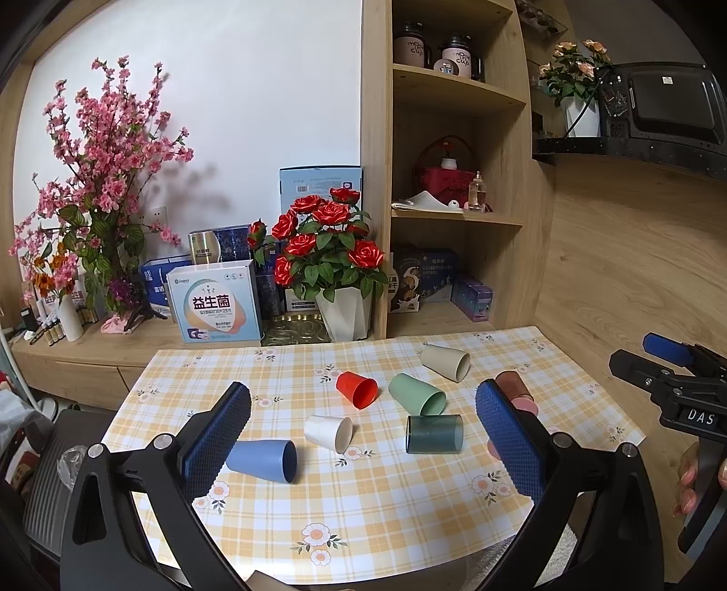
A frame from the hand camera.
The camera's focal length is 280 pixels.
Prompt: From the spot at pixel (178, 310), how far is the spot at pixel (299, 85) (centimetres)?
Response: 84.1 centimetres

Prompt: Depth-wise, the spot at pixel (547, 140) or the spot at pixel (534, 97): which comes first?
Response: the spot at pixel (547, 140)

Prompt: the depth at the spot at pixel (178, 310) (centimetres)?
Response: 70.6 centimetres

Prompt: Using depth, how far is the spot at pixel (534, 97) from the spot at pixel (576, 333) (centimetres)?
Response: 80.3 centimetres

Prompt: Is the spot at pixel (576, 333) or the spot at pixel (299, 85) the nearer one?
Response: the spot at pixel (576, 333)

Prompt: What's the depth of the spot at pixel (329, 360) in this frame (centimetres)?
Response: 67.1 centimetres

